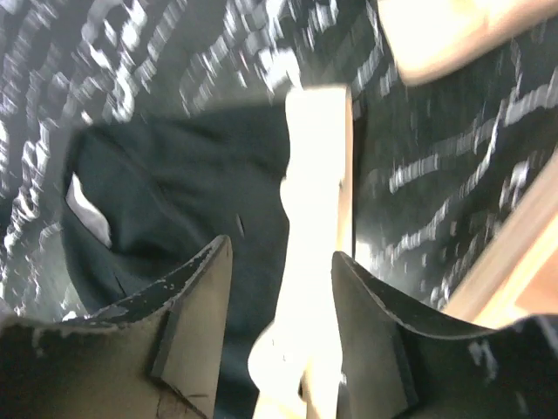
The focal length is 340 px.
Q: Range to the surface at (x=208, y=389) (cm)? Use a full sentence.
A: The depth of the surface at (x=208, y=389) is 10.6 cm.
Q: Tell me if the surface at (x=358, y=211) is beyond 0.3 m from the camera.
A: no
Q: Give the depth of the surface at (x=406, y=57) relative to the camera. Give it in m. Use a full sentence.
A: The surface at (x=406, y=57) has a depth from the camera of 0.154 m.
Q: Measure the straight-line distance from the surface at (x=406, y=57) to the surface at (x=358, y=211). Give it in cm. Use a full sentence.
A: Measured in 3D, the distance from the surface at (x=406, y=57) to the surface at (x=358, y=211) is 8.4 cm.
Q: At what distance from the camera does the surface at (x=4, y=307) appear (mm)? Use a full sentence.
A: Looking through the camera, the surface at (x=4, y=307) is about 386 mm away.
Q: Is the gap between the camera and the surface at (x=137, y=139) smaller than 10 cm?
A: no
